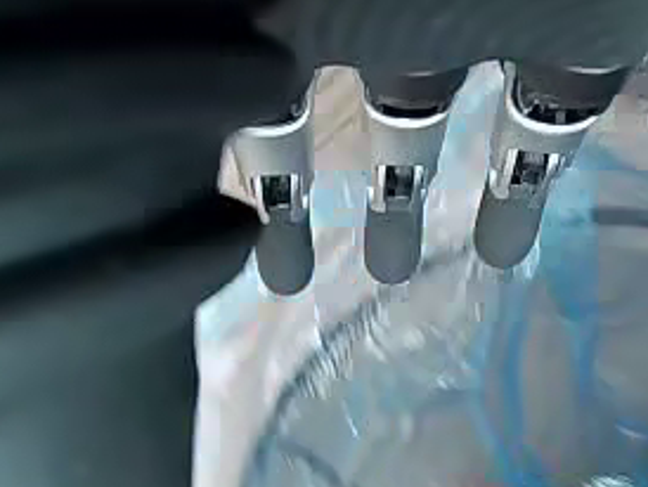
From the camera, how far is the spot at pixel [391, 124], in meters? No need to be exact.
0.13 meters
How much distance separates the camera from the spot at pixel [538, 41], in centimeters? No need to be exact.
7 centimeters
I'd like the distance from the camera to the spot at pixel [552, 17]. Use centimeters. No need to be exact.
6 centimeters
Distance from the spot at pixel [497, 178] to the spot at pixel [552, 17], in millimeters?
86 millimeters
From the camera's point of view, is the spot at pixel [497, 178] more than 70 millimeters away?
yes
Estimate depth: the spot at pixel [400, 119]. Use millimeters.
123 millimeters
